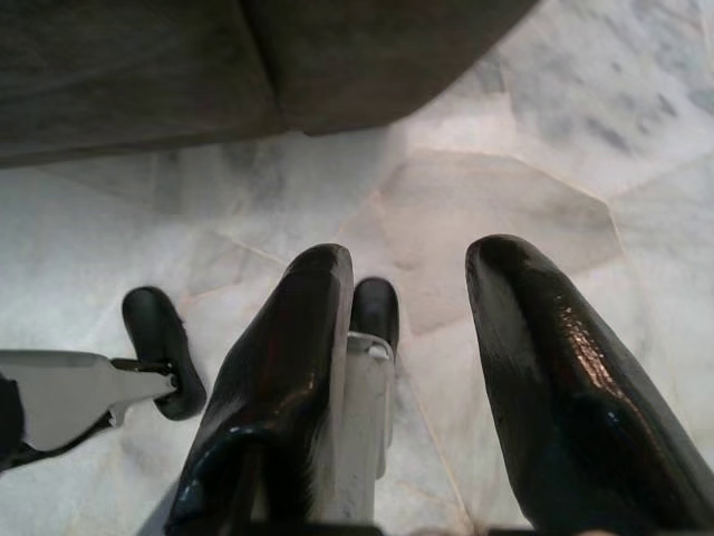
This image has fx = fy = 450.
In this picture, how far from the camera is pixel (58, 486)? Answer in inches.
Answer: 24.6 inches.
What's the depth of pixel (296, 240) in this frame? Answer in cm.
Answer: 65.2 centimeters.
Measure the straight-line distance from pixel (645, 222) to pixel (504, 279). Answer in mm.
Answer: 708 millimeters.
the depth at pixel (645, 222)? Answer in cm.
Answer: 65.9 centimeters.
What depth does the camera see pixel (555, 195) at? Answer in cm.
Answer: 65.7 centimeters.
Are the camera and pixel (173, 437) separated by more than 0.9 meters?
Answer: No.
